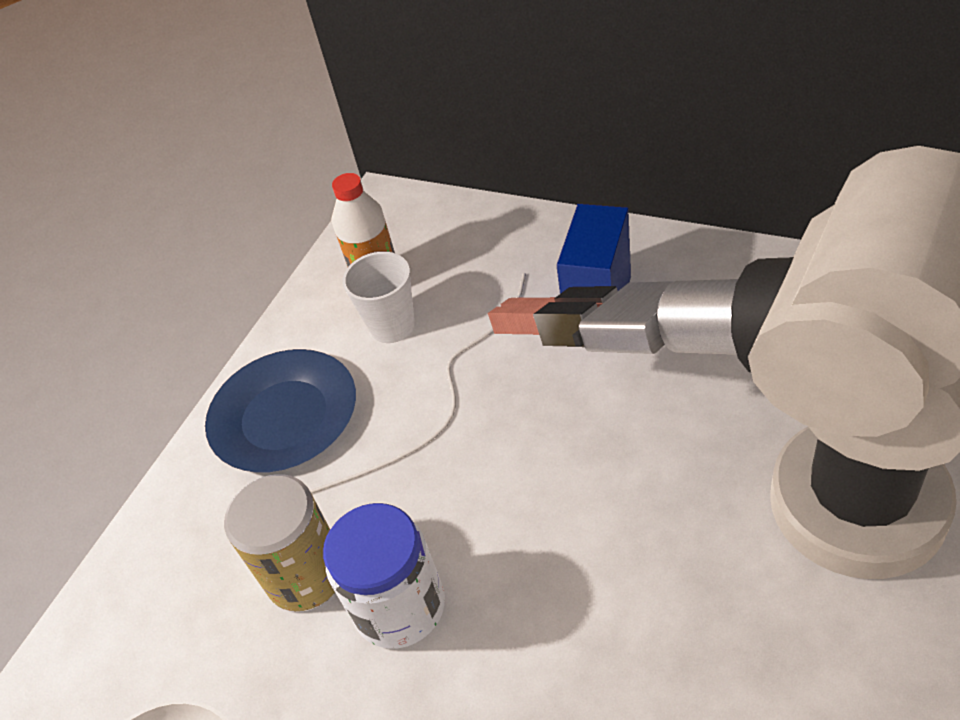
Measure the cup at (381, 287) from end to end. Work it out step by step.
True span ≈ 9.6 cm
Edge pixels: (365, 255), (406, 336)
Span in pixels = sqrt((406 - 365)^2 + (336 - 255)^2) = 91 px
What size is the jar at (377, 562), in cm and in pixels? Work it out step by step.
True span ≈ 12.5 cm
Edge pixels: (356, 507), (409, 645)
Span in pixels = sqrt((409 - 356)^2 + (645 - 507)^2) = 148 px
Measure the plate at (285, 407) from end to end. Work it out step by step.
True span ≈ 15.6 cm
Edge pixels: (209, 446), (350, 375)
Span in pixels = sqrt((350 - 209)^2 + (446 - 375)^2) = 158 px
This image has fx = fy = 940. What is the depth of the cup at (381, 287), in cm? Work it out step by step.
Depth = focal length * true span / span in pixels = 940 * 9.6 / 91 = 99.2 cm
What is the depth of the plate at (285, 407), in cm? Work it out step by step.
Depth = focal length * true span / span in pixels = 940 * 15.6 / 158 = 92.8 cm
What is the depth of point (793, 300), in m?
0.584
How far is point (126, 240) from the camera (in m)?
2.350
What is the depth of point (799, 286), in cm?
59.3
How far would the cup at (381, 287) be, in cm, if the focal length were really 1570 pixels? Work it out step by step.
Depth = focal length * true span / span in pixels = 1570 * 9.6 / 91 = 165.6 cm
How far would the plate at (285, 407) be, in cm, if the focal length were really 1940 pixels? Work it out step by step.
Depth = focal length * true span / span in pixels = 1940 * 15.6 / 158 = 191.5 cm
